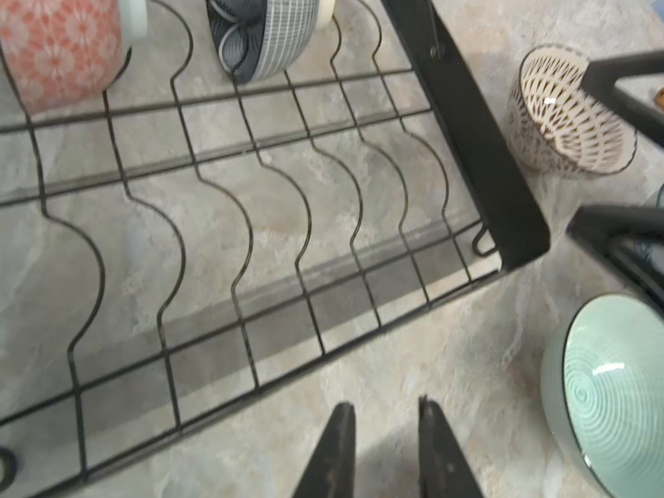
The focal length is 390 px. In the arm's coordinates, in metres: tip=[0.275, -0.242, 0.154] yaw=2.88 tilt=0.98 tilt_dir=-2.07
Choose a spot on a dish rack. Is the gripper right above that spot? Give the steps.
Dish rack: pixel (473, 132)
Spot straight below the gripper: (305, 410)
Gap right in the image ≈ 0.093 m
Gap up in the image ≈ 0.163 m
Image right, in the arm's axes = (cos(yaw), sin(yaw)) = (cos(2.88), sin(2.88)) = (-0.966, 0.259)
Image up, in the arm's axes = (-sin(yaw), cos(yaw)) = (-0.259, -0.966)
Move = gap right × image right + gap up × image up = 0.093 × (-0.966, 0.259) + 0.163 × (-0.259, -0.966) = (-0.132, -0.133) m
New position = tip + move = (0.275, -0.242) + (-0.132, -0.133) = (0.143, -0.375) m
Length of the move = √((-0.132)² + (-0.133)²) = 0.187 m
Lined up (within 0.02 m)? 0.187 ≥ 0.02, so no
